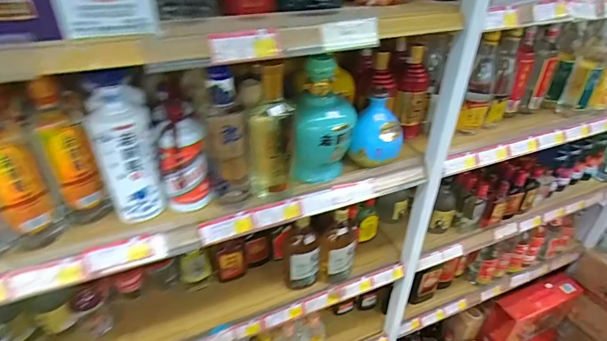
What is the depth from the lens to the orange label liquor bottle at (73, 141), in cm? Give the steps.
Edge pixels: (36, 79), (96, 220)
True size parallel to the image plane ≈ 23.5 cm
Apparent size = √((96 − 36)² + (220 − 79)²) = 153 px
Focal length ≈ 380 px
Distance = focal length × true size ÷ apparent size = 380 × 23.5 ÷ 153 = 58.4 cm
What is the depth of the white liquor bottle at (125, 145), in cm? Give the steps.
Edge pixels: (107, 86), (141, 222)
True size parallel to the image plane ≈ 21.9 cm
Apparent size = √((141 − 107)² + (222 − 86)²) = 140 px
Distance = focal length × true size ÷ apparent size = 380 × 21.9 ÷ 140 = 59.4 cm
